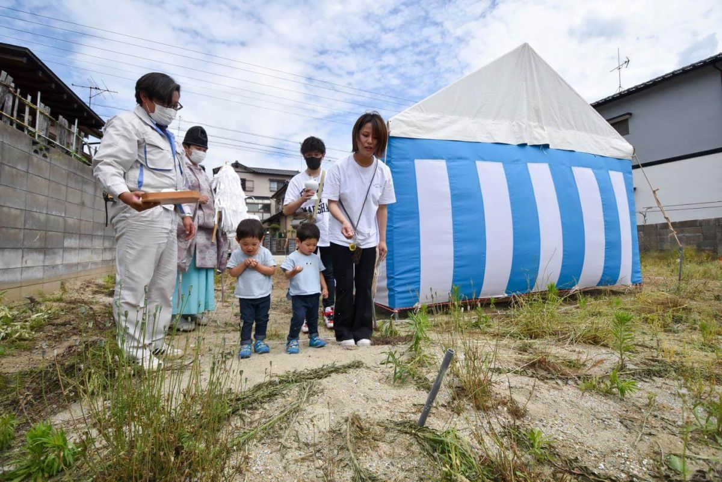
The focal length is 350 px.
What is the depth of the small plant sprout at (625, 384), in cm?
170.9
